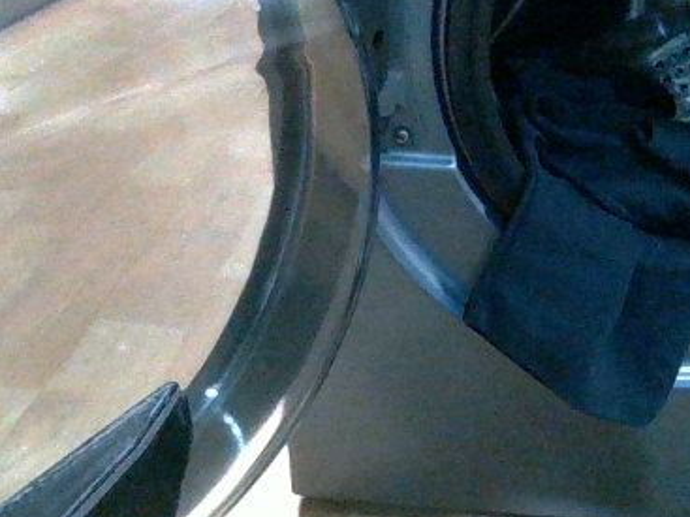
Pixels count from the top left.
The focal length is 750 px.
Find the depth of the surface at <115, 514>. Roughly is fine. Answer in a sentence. The distance between the camera and the surface at <115, 514> comes out to 81 mm.
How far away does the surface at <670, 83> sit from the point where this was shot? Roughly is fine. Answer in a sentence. From the viewpoint of this photo, the surface at <670, 83> is 863 mm away.
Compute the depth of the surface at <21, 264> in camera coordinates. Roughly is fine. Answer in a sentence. Looking through the camera, the surface at <21, 264> is about 299 mm away.
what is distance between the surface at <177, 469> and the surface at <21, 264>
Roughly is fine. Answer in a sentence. The distance from the surface at <177, 469> to the surface at <21, 264> is 227 mm.
